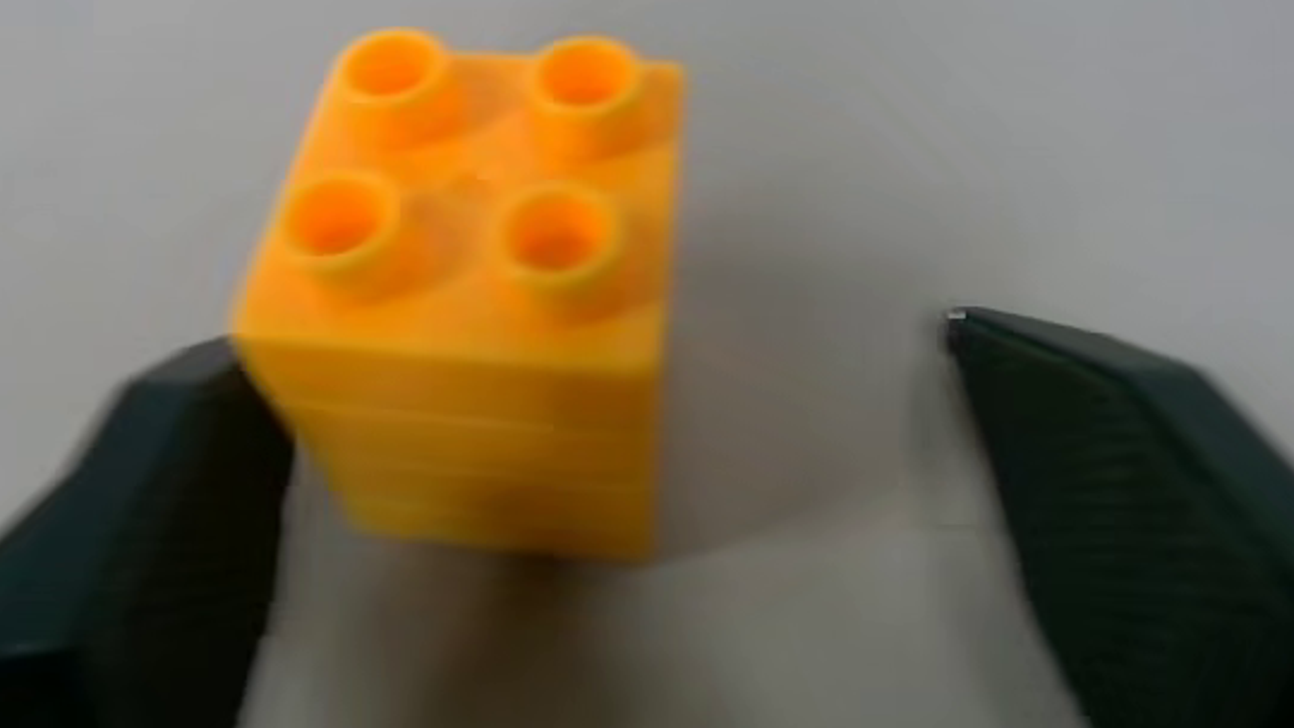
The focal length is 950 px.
Compute the real length of the orange-yellow cube. 46mm.
width of the orange-yellow cube? 31mm.
What's the depth of the orange-yellow cube in this frame? 69mm.
